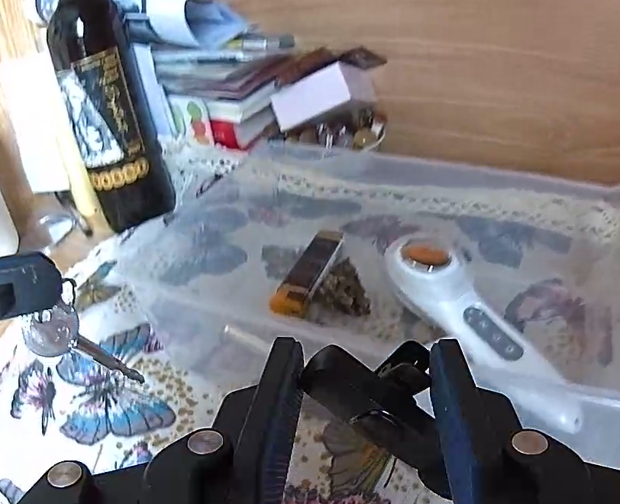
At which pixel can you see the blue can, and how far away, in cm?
blue can not visible

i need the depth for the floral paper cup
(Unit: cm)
no floral paper cup visible

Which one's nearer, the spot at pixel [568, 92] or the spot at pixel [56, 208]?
the spot at pixel [568, 92]

